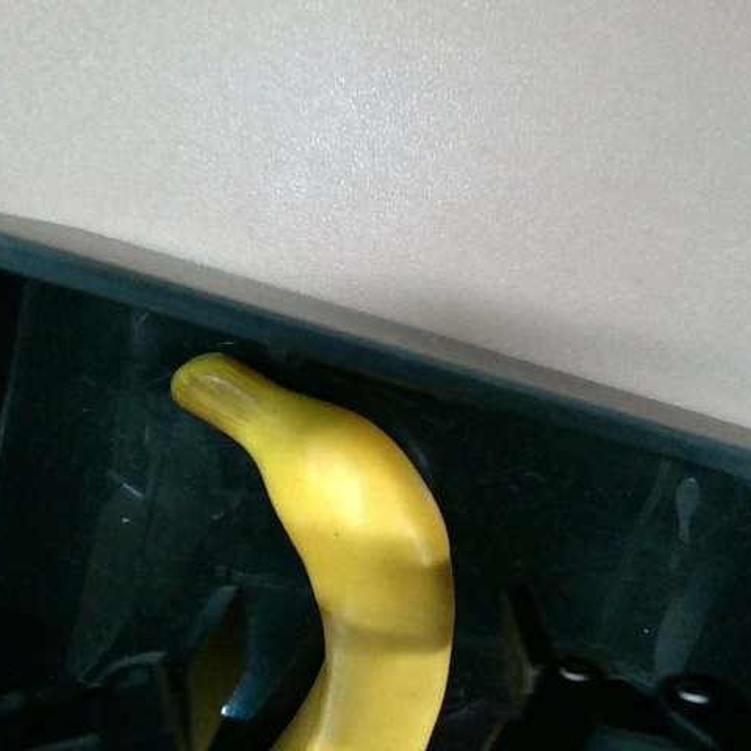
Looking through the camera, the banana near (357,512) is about 148 millimeters away.
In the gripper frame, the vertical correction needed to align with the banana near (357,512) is 32 millimeters up.
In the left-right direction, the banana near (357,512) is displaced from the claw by 3 millimeters to the left.
